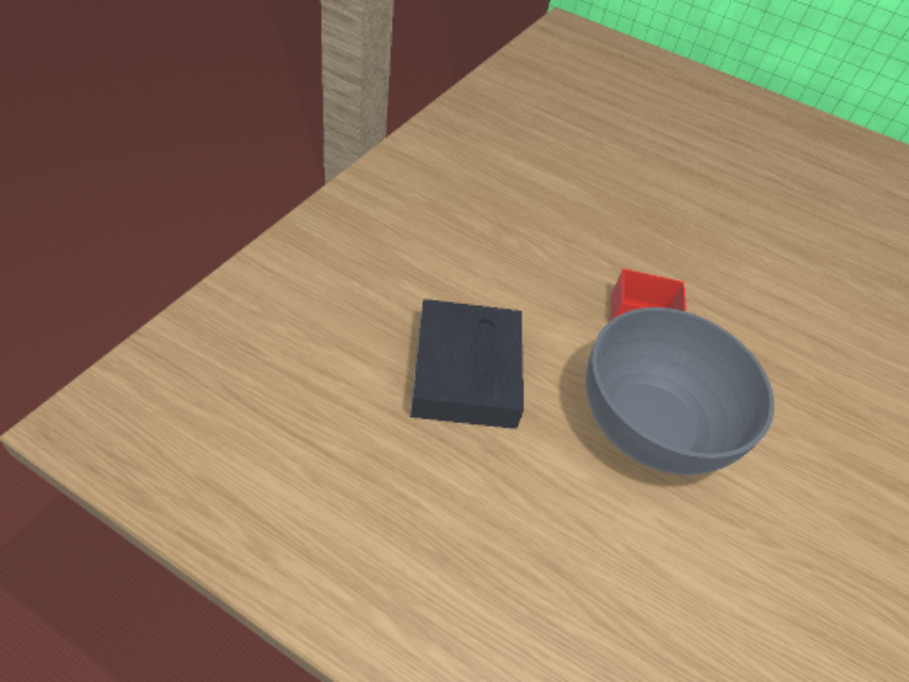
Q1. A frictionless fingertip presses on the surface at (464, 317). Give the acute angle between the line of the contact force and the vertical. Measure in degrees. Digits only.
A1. 0

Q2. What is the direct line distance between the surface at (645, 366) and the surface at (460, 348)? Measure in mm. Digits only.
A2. 181

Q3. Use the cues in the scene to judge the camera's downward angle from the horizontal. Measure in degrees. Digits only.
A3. 50

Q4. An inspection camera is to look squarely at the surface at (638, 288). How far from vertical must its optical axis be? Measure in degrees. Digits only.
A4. 90

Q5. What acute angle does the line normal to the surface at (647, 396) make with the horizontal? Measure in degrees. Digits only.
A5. 90

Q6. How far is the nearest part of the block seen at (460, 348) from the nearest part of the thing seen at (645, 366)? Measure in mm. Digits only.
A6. 54

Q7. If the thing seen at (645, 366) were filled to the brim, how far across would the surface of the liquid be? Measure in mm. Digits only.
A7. 147

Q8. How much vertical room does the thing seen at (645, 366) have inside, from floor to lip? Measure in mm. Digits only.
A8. 68

